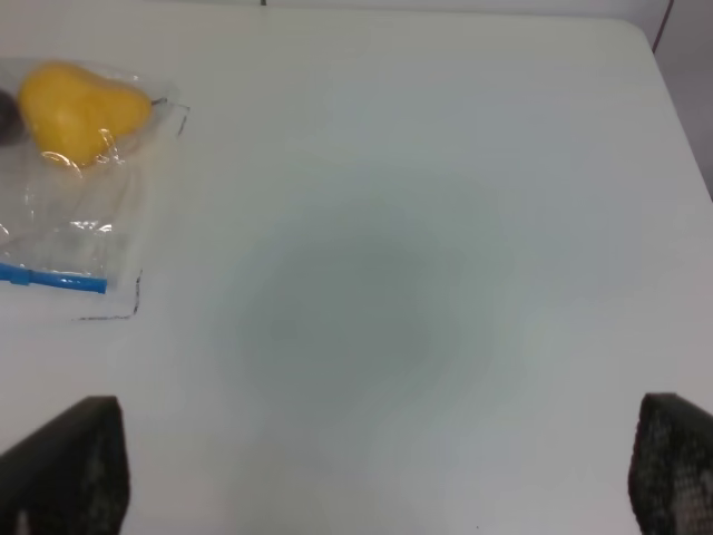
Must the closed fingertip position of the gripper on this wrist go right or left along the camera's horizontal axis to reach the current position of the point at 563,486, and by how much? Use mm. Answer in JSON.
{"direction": "right", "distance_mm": 112}

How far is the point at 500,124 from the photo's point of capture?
0.589 meters

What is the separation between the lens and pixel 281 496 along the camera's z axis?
0.376 meters

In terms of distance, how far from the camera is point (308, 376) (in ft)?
1.400

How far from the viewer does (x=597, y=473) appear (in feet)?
1.257

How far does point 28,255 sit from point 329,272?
22.4 cm

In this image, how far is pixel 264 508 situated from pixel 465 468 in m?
0.115

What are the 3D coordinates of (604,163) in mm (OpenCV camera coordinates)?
(205, -89, 553)

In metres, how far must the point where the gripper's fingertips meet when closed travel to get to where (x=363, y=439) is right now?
0.286

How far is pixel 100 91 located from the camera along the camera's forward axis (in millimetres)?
506

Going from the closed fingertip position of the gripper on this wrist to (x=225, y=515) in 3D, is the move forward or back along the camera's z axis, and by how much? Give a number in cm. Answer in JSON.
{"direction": "forward", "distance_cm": 25.1}

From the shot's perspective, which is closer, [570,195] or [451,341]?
[451,341]

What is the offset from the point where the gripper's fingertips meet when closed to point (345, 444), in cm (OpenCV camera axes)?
(-1.0, 7.1, 27.7)

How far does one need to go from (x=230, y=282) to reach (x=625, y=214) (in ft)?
0.989

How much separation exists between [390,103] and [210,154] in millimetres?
169

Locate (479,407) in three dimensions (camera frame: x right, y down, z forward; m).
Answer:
(0.077, 0.083, 0.411)

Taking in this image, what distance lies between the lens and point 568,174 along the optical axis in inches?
21.48

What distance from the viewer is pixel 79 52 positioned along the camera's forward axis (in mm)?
669

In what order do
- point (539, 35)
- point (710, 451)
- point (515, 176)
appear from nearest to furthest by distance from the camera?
point (710, 451), point (515, 176), point (539, 35)

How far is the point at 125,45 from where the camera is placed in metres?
0.677

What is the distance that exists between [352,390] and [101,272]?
0.683 ft

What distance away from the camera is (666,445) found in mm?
107

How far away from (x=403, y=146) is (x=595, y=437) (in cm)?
28.6

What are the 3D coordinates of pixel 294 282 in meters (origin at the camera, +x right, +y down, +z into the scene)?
(-0.042, 0.008, 0.477)

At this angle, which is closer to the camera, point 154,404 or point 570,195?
point 154,404

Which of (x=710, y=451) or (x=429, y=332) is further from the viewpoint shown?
(x=429, y=332)

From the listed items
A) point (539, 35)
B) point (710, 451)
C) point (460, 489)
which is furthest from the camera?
point (539, 35)
